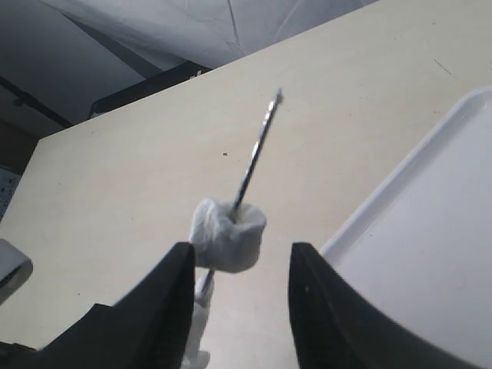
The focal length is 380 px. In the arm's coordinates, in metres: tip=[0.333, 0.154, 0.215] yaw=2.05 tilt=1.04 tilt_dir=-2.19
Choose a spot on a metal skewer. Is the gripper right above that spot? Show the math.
Metal skewer: pixel (272, 107)
Where the gripper would land: (432, 338)
Error right in the picture: about -0.135 m
Error up in the picture: about 0.287 m
Picture right, in the arm's axes = (cos(yaw), sin(yaw)) = (cos(2.05), sin(2.05)) = (-0.461, 0.887)
Picture up, in the arm's axes = (-sin(yaw), cos(yaw)) = (-0.887, -0.461)
Move = error right * picture right + error up * picture up = -0.135 * (-0.461, 0.887) + 0.287 * (-0.887, -0.461) = (-0.192, -0.252) m
Target = tip + move = (0.333, 0.154) + (-0.192, -0.252) = (0.141, -0.098) m
Length of the move = sqrt((-0.192)^2 + (-0.252)^2) = 0.317 m
Lined up (within 0.02 m)? 0.317 >= 0.02, so no
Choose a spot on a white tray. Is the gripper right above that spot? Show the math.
White tray: pixel (413, 249)
Where the gripper would land: (432, 338)
Error right in the picture: about 0.000 m
Error up in the picture: about 0.068 m
Picture right, in the arm's axes = (cos(yaw), sin(yaw)) = (cos(2.05), sin(2.05)) = (-0.461, 0.887)
Picture up, in the arm's axes = (-sin(yaw), cos(yaw)) = (-0.887, -0.461)
Move = error right * picture right + error up * picture up = 0.000 * (-0.461, 0.887) + 0.068 * (-0.887, -0.461) = (-0.060, -0.031) m
Target = tip + move = (0.333, 0.154) + (-0.060, -0.031) = (0.273, 0.123) m
Length of the move = sqrt((-0.060)^2 + (-0.031)^2) = 0.068 m
Lined up (within 0.02 m)? 0.068 >= 0.02, so no
